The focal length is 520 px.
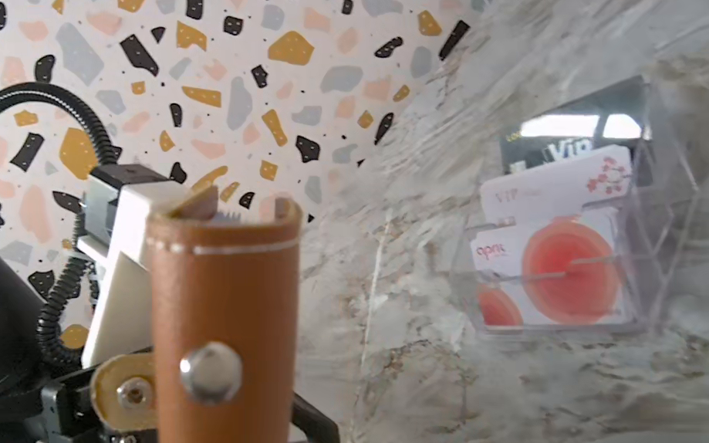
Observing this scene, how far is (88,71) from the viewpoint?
66.3 centimetres

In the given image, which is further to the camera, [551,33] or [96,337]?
[551,33]

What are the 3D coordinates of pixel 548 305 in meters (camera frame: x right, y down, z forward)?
(0.108, 0.049, 0.340)

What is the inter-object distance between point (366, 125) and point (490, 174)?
12.92 inches

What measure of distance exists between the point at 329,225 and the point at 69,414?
515 millimetres

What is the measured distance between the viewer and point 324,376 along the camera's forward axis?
476mm

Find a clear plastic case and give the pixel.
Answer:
[661, 178]

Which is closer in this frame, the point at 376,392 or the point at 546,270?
the point at 546,270

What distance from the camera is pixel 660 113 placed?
0.34m

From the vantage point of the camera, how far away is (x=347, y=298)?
539 mm

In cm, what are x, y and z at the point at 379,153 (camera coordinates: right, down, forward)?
(2.4, -7.8, 72.4)

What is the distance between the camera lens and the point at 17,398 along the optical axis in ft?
0.76

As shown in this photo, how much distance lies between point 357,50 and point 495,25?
6.88 inches

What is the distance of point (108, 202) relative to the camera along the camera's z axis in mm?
205

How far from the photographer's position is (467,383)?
0.36 meters

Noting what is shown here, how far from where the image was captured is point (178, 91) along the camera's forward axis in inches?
27.93

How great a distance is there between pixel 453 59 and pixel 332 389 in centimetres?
46.0
